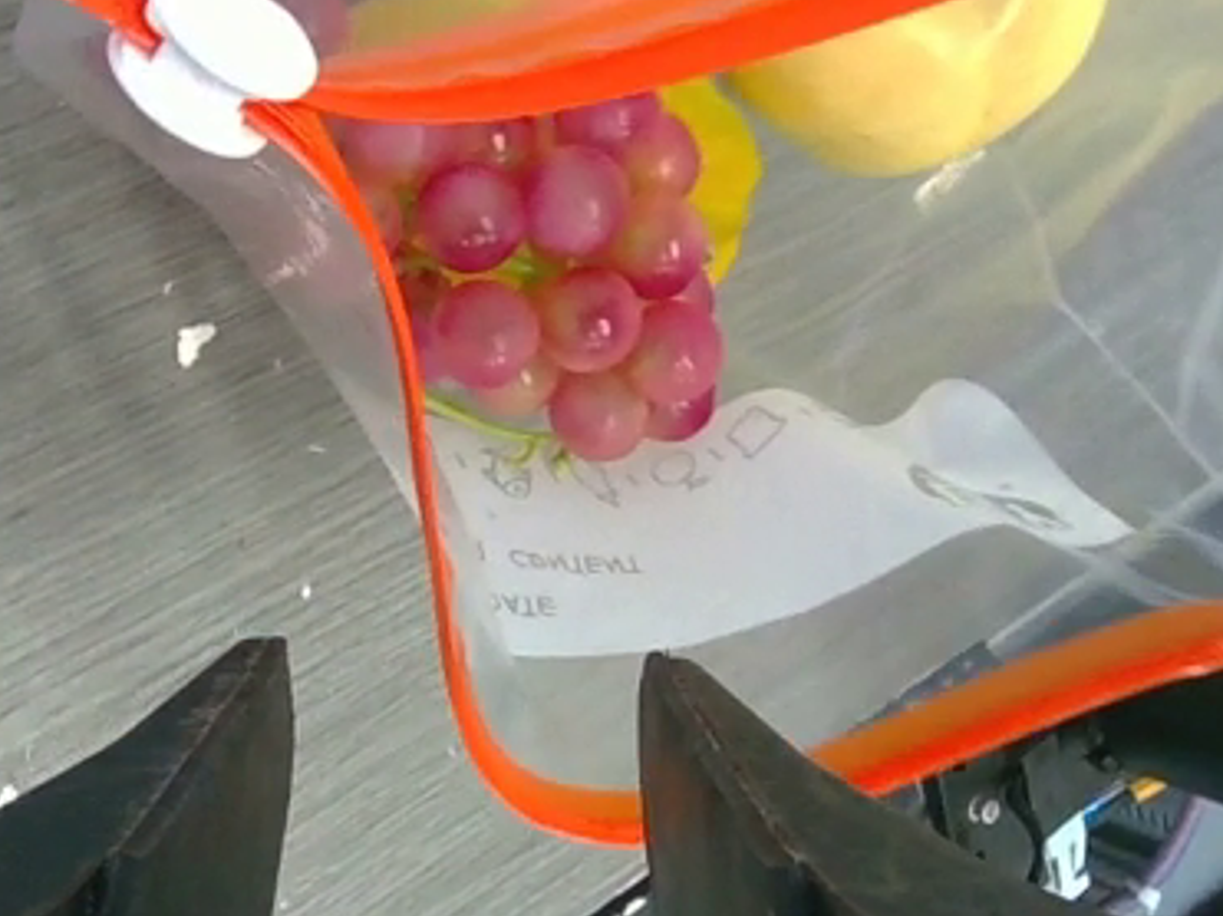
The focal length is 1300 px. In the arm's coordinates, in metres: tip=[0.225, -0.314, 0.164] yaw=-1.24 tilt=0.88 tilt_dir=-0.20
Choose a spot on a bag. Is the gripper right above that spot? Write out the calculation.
Bag: at (825, 255)
Spot straight below the gripper: (102, 510)
Error right in the picture ≈ 0.201 m
Error up in the picture ≈ 0.060 m
Picture right, in the arm's axes = (cos(yaw), sin(yaw)) = (cos(-1.24), sin(-1.24)) = (0.325, -0.946)
Picture up, in the arm's axes = (-sin(yaw), cos(yaw)) = (0.946, 0.325)
Move = error right × picture right + error up × picture up = 0.201 × (0.325, -0.946) + 0.060 × (0.946, 0.325) = (0.122, -0.171) m
New position = tip + move = (0.225, -0.314) + (0.122, -0.171) = (0.347, -0.485) m
Length of the move = √(0.122² + (-0.171)²) = 0.210 m
Lined up (within 0.02 m)? 0.210 ≥ 0.02, so no
